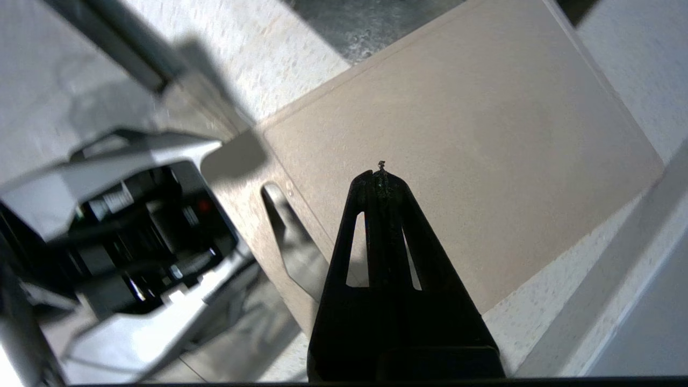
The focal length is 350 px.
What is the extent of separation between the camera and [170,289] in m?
0.85

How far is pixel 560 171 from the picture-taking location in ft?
1.02

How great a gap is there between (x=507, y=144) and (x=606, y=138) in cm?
9.4

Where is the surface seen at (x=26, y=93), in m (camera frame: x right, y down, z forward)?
(-1.055, -0.330, 1.136)

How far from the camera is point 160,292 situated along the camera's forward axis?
837 mm

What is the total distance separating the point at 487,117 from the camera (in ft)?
1.03

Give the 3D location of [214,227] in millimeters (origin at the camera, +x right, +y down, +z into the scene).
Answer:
(-337, 87, 887)

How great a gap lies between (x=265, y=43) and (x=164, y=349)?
0.81m

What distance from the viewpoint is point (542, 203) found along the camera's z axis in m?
0.31

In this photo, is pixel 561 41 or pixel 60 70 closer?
pixel 561 41

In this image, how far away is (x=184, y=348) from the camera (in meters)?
0.84

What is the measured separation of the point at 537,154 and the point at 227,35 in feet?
0.99

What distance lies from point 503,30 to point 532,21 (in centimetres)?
3.1

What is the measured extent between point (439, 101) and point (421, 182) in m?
0.08

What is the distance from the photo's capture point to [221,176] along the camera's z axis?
29.7 cm

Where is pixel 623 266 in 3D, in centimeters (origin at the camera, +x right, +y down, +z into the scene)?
(23.0, 6.0, 28.1)

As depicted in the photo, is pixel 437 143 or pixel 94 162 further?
pixel 94 162

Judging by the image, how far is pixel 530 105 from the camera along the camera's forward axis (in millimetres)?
317

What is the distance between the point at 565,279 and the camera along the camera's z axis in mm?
302

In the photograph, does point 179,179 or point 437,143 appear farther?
point 179,179

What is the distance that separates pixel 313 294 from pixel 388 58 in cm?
22.1
